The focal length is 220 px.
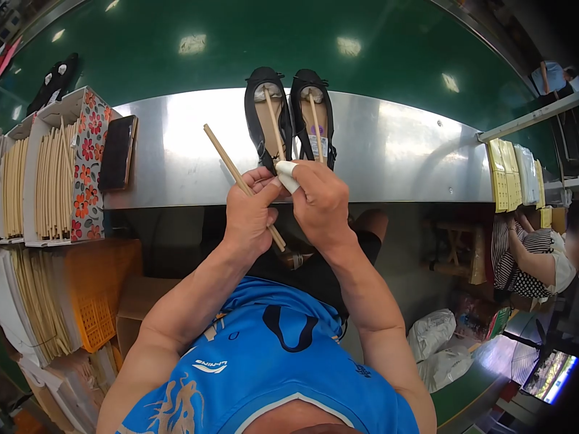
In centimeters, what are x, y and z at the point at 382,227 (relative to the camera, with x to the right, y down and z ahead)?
(30.8, 3.5, 69.3)

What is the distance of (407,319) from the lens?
127.4cm

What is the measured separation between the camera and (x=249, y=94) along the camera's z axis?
366mm

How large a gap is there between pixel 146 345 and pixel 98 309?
2.315 feet

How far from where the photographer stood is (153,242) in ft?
3.558

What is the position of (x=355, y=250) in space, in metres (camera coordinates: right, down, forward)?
(0.101, 0.050, 0.325)

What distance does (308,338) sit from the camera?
333mm

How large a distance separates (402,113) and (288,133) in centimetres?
31.7

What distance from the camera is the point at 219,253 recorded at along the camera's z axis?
298 mm

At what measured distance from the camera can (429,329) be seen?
108.2 centimetres

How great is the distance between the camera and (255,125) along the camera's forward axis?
0.362m

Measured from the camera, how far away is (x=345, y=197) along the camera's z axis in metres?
0.285

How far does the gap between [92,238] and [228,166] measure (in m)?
0.306

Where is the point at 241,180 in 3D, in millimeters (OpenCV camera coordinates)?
(-72, -55, 328)

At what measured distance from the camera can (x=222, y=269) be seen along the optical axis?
11.65 inches
